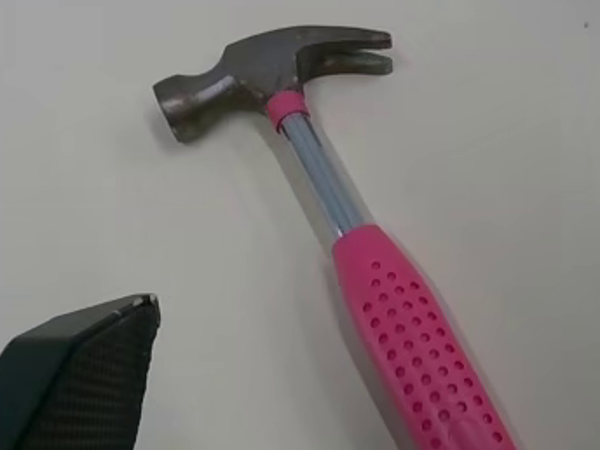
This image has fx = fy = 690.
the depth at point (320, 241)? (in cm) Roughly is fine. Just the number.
21
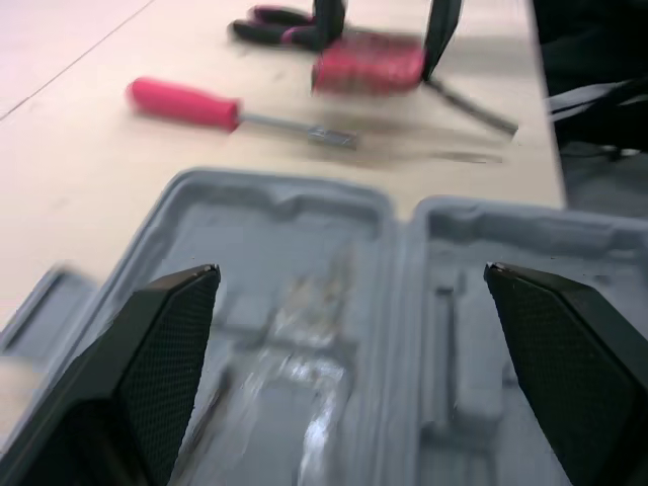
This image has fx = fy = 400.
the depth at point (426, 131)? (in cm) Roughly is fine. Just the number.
26
